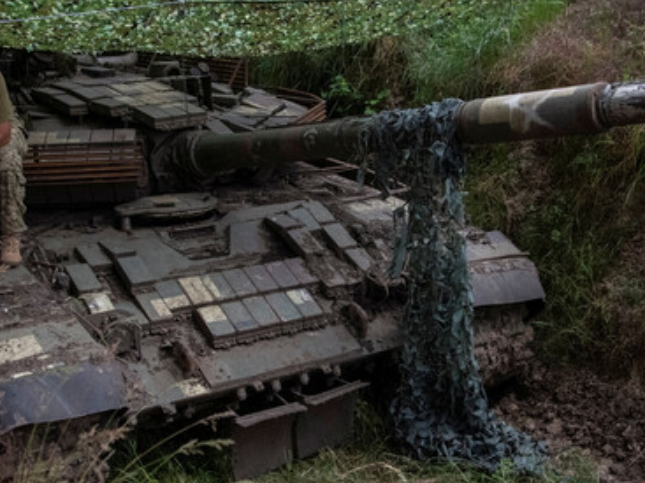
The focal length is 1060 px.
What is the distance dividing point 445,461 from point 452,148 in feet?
5.63

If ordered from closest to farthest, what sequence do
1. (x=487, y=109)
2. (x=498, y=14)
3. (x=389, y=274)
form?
(x=487, y=109) < (x=389, y=274) < (x=498, y=14)

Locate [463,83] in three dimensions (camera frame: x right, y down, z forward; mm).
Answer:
(1186, -1331, 8950)

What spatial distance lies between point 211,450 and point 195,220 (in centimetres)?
161

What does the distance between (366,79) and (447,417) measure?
5.21m

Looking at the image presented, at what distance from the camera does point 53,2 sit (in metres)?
5.99

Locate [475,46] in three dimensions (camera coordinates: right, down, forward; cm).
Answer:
(130, -165, 900)

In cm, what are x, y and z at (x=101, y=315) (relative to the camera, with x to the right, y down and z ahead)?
(-113, 38, 547)

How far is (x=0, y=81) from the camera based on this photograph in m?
5.97

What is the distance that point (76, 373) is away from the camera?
4.81 m

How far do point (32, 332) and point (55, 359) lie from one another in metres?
0.28

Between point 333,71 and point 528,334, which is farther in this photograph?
point 333,71

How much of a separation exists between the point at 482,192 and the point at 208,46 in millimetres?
2850

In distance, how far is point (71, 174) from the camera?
6363mm

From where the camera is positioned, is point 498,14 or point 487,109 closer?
point 487,109

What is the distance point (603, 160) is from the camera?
298 inches

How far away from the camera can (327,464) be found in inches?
228

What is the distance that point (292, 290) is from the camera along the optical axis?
6.02m

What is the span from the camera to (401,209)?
5888 mm

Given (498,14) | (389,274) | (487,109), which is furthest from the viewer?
(498,14)

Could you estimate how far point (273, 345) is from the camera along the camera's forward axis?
5.70m

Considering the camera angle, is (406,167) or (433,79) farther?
(433,79)

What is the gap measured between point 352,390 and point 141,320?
1217 millimetres
